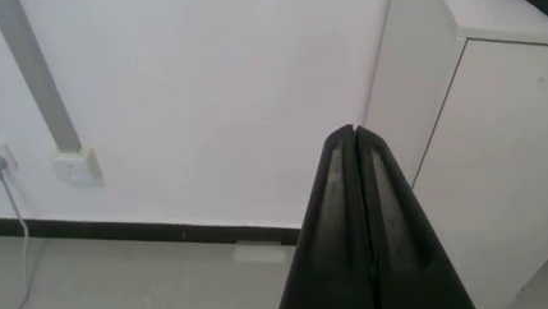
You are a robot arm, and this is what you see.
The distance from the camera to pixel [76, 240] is 43.6 inches.
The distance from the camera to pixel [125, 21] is 28.2 inches.
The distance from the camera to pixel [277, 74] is 30.3 inches.
